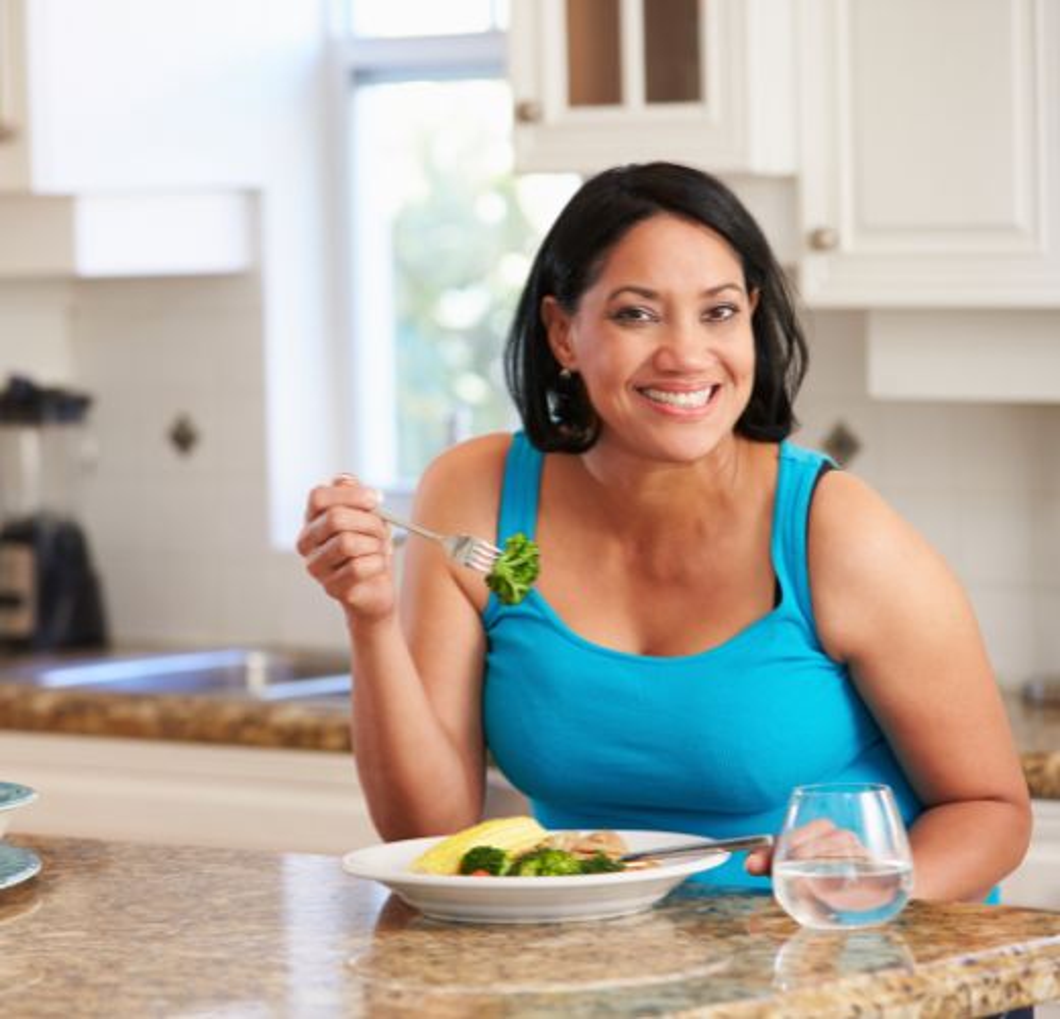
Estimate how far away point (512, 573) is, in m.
2.45
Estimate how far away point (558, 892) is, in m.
2.20
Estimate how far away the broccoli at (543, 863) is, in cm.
221.8
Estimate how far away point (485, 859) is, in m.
2.23
